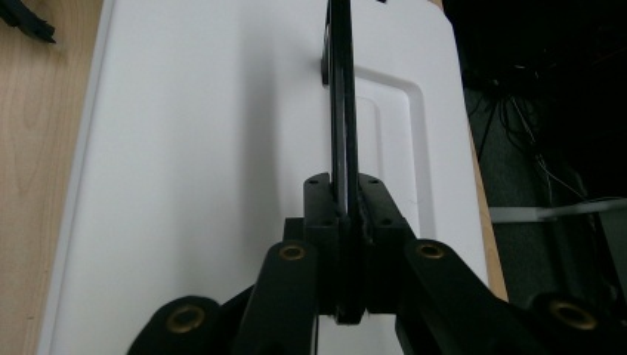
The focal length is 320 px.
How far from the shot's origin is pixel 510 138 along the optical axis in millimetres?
1605

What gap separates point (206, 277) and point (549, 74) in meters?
1.981

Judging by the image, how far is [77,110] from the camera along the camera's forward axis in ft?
0.811

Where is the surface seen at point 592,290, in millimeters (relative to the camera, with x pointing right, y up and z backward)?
(1402, -570, -1604)

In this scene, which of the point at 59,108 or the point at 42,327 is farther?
the point at 59,108

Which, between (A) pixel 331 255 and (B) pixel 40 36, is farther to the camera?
(B) pixel 40 36

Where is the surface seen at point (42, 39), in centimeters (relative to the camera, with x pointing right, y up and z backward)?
(-19.8, 10.1, -23.4)

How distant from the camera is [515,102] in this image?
170.1 centimetres

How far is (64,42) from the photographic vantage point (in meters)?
0.254

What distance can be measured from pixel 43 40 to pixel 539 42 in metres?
1.628

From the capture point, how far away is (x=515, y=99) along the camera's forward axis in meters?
1.713

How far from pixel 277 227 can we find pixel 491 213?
1451 millimetres

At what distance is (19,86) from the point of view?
234 millimetres

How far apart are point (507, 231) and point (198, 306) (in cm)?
165.7

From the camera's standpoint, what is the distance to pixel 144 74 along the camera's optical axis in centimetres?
17.1

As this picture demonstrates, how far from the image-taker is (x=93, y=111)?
0.506ft

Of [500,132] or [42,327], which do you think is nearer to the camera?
[42,327]

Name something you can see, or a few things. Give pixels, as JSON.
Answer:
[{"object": "thin black handle", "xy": [340, 89]}, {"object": "white lid", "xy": [206, 148]}]
